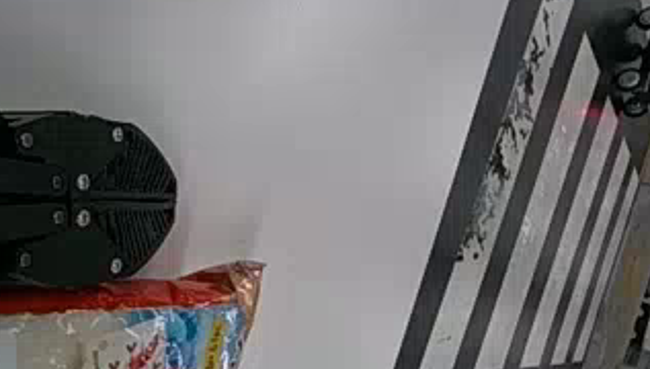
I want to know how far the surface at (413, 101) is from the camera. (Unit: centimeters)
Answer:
34.1 centimeters
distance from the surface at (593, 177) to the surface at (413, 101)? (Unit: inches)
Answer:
161.3 inches
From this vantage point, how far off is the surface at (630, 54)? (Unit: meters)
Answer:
3.790 meters
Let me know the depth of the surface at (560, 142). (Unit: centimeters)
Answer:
297.1 centimeters
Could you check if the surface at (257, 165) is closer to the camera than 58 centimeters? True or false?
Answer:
true
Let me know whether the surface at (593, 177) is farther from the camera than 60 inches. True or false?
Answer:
true
